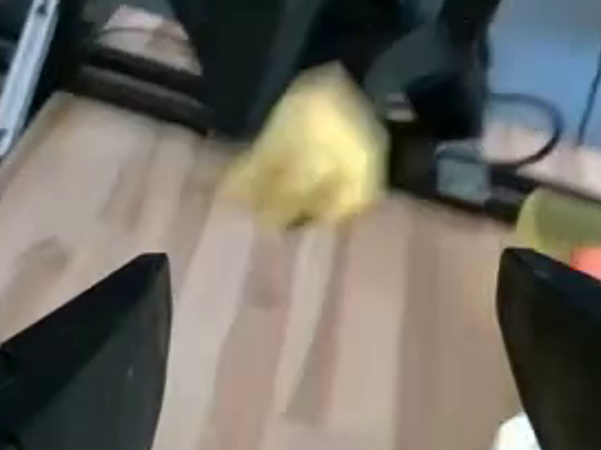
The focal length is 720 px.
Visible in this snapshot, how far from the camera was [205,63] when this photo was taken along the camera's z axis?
16.9 centimetres

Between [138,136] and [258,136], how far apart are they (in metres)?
0.549

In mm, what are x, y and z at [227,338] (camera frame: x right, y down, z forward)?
(-56, 85, 560)

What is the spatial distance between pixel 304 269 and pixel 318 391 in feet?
0.385

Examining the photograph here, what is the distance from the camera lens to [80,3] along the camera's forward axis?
0.643 m

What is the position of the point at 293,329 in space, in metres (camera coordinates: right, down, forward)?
(-0.006, 0.081, 0.581)

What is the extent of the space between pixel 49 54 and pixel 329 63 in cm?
53.3

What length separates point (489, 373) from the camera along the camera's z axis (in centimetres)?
60.3

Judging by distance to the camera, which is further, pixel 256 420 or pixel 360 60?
pixel 256 420

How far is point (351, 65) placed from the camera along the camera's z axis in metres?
0.208

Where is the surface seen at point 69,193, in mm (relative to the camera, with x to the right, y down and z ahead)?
(-199, -27, 618)

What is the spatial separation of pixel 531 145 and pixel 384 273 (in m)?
0.302

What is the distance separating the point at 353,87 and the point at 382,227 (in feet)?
1.624

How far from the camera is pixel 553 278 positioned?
0.094m

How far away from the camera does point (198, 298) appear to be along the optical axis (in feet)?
1.892

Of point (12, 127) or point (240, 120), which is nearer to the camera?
point (240, 120)

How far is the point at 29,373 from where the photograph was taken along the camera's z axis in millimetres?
68

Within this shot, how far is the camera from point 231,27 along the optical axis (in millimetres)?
168

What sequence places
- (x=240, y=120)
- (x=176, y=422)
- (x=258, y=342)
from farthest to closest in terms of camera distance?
(x=258, y=342)
(x=176, y=422)
(x=240, y=120)

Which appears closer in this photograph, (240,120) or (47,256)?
(240,120)

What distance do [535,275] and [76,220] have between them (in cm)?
54.8

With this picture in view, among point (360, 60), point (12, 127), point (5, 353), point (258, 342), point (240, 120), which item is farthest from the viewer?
point (12, 127)

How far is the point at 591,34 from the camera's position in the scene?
10.473 ft
